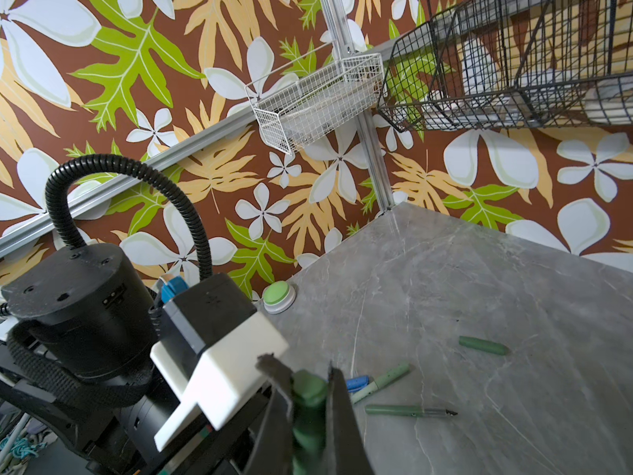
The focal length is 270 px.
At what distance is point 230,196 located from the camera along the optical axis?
0.673 m

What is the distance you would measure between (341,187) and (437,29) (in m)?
0.428

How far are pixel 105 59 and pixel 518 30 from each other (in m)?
0.693

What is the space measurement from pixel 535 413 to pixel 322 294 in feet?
1.342

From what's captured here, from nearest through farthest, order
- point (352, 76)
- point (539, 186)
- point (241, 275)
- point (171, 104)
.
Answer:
point (539, 186) < point (171, 104) < point (352, 76) < point (241, 275)

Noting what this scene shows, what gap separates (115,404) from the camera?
0.535ft

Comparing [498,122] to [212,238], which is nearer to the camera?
[498,122]

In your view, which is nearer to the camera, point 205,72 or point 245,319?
point 245,319

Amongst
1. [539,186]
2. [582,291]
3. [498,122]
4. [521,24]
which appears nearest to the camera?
[498,122]

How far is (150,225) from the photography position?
1.993 feet

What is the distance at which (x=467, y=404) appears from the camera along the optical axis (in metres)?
0.373

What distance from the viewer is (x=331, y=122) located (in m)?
0.568

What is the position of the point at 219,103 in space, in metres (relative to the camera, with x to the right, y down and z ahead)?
(-0.225, -0.289, 0.602)

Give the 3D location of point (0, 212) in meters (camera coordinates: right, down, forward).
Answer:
(-0.611, -0.045, 0.479)

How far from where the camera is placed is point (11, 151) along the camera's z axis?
0.463 meters

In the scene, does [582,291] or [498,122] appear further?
[582,291]

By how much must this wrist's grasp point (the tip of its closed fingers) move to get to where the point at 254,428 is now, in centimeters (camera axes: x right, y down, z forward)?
(-2.8, 5.0, 5.3)

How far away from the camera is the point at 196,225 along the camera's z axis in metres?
0.161

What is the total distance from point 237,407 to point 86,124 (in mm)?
649

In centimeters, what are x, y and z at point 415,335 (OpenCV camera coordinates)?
(17.1, 16.0, 47.8)

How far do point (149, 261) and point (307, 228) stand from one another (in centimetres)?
42.7

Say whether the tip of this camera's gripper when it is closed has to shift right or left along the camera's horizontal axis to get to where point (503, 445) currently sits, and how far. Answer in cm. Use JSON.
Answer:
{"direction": "right", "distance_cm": 22.5}

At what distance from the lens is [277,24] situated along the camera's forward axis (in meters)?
0.613

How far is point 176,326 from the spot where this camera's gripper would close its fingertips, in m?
0.051

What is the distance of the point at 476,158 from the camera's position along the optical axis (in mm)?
559

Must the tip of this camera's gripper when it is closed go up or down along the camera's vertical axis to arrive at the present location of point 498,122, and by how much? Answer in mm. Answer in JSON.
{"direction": "up", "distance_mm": 179}

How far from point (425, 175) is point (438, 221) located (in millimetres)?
116
